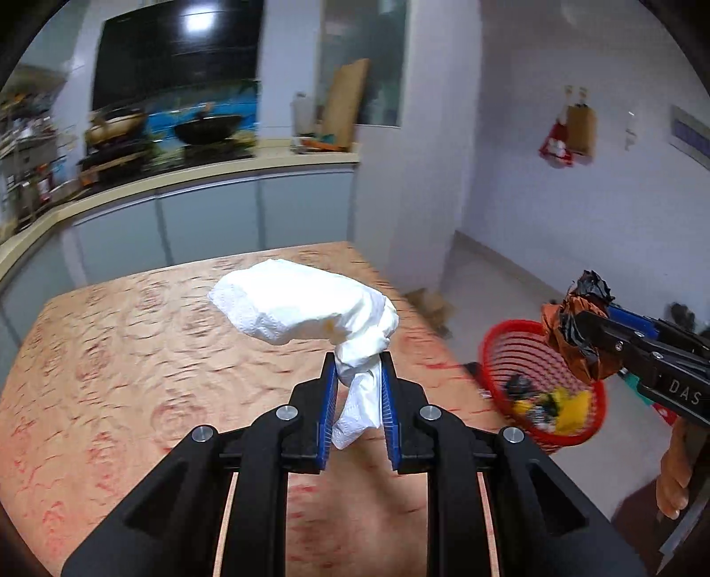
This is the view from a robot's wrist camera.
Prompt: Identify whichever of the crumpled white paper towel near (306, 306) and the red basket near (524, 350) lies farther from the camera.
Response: The red basket, I'd say.

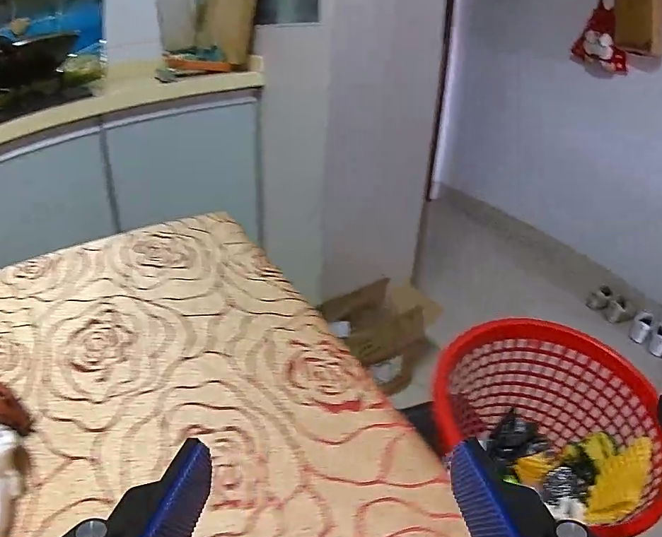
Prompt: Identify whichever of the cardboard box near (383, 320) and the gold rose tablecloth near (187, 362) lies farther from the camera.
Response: The cardboard box, I'd say.

